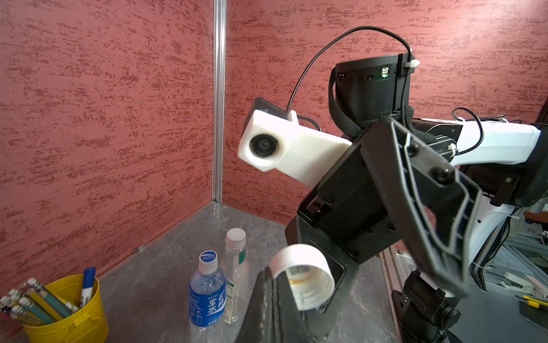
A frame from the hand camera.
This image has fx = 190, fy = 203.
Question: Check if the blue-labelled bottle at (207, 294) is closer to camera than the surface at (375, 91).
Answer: nope

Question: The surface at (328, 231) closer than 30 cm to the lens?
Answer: yep

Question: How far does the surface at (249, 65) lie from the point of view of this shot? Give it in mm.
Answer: 770 mm

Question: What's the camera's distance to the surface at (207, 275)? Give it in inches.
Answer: 12.4 in

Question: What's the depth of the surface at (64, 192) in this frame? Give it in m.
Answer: 0.412 m

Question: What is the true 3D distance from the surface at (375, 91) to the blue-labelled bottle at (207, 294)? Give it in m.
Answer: 0.352 m

